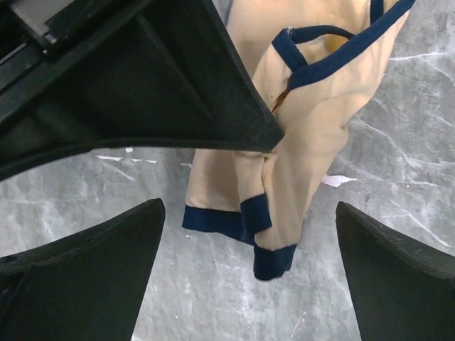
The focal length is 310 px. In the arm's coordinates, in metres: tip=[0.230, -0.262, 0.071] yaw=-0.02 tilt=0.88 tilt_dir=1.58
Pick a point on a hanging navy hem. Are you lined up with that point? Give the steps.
Hanging navy hem: at (270, 259)
Spot straight below the gripper: (249, 208)
Offset right in the image ≈ 0.010 m
Offset up in the image ≈ -0.024 m
Image right, in the arm's axes = (cos(yaw), sin(yaw)) = (cos(-0.02), sin(-0.02)) = (1.000, -0.020)
Image up, in the arm's axes = (-sin(yaw), cos(yaw)) = (0.020, 1.000)
Move = offset right × image right + offset up × image up = 0.010 × (1.000, -0.020) + (-0.024) × (0.020, 1.000) = (0.010, -0.024) m
New position = tip + move = (0.230, -0.262) + (0.010, -0.024) = (0.240, -0.286) m
Distance to move = √(0.010² + (-0.024)²) = 0.026 m
Lined up (within 0.02 m)? 0.026 ≥ 0.02, so no
